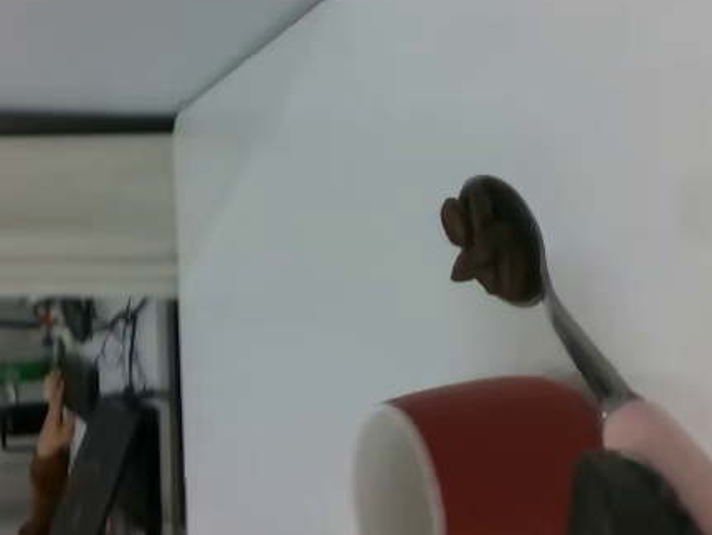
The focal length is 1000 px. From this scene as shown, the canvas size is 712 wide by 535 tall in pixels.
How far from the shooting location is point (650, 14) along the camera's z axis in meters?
0.374

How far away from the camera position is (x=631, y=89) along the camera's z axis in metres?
0.385

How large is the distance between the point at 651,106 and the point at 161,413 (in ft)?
4.077

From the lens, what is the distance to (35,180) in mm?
990

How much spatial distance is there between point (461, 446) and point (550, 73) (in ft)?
0.542

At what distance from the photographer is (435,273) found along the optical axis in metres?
0.525

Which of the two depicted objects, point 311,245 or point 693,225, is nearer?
point 693,225

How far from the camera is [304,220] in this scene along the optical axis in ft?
2.257

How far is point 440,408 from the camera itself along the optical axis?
1.236ft

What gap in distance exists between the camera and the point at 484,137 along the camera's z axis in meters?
0.476

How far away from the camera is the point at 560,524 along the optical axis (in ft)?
1.213

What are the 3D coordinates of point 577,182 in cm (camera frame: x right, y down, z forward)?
(8.9, -3.5, 41.6)

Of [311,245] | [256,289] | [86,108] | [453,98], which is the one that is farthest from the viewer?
[86,108]

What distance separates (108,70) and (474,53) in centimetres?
42.7

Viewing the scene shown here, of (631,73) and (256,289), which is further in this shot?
(256,289)

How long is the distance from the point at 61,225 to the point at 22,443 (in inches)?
79.96

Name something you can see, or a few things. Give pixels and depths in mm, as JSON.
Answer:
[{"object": "red cup", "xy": [489, 496], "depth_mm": 359}]

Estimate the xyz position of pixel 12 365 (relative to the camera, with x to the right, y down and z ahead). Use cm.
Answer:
(-97.0, 27.9, 279.3)
